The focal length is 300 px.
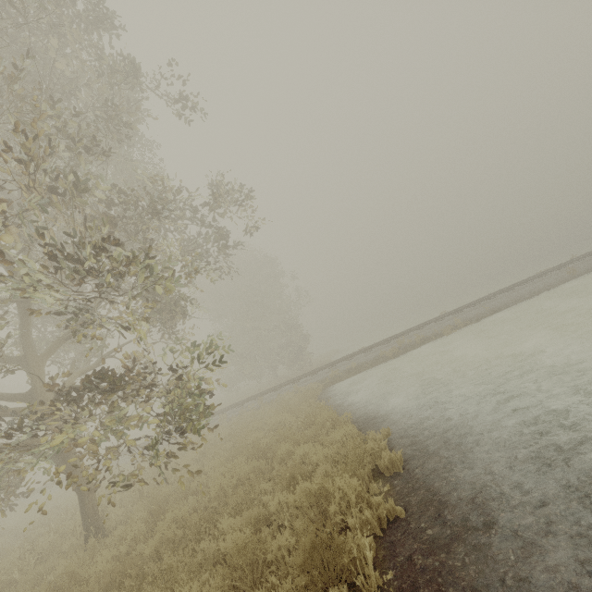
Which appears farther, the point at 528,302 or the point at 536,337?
the point at 528,302

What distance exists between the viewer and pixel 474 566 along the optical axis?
3137 mm

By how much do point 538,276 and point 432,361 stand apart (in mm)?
14325

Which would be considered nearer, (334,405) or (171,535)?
(171,535)

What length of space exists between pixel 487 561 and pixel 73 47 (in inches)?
490

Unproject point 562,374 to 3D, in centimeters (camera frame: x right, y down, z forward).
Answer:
(631, 185, 700)

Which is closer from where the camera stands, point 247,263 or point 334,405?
point 334,405

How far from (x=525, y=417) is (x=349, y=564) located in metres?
4.41

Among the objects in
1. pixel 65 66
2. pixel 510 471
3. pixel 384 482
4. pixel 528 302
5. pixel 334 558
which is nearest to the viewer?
pixel 334 558

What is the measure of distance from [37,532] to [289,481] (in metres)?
10.7

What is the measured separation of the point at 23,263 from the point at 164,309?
20.2ft

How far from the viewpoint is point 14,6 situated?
18.0ft

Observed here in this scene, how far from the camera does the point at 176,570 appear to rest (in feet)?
14.4

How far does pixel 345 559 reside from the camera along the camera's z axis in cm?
328

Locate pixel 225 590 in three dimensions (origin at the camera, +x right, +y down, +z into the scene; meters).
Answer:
(-0.91, 3.78, 3.79)

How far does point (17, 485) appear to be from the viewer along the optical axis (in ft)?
29.0

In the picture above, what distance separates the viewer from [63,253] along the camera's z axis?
14.4 ft

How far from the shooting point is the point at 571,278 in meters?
19.6

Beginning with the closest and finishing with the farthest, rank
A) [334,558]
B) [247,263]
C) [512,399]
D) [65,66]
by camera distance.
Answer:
[334,558] → [512,399] → [65,66] → [247,263]

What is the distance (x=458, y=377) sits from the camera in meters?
9.91

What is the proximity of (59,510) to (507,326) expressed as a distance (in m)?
23.2

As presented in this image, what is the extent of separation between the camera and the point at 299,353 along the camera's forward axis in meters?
29.7
